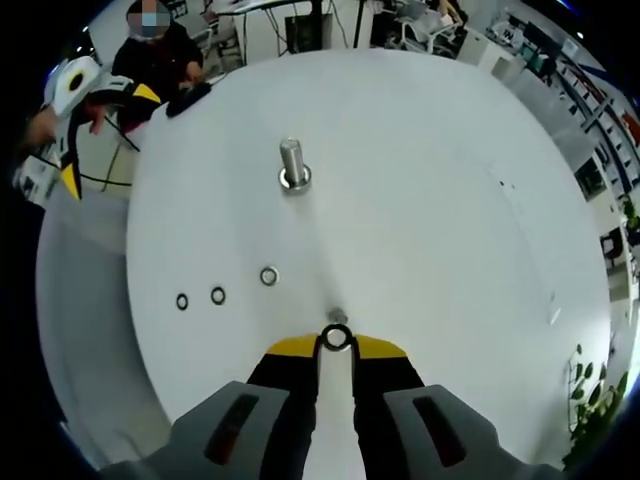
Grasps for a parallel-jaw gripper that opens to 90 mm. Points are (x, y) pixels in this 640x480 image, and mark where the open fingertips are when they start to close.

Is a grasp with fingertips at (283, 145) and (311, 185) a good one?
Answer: Yes

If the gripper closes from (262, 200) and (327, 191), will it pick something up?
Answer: No

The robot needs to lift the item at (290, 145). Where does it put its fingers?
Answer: [[272, 177], [314, 154]]

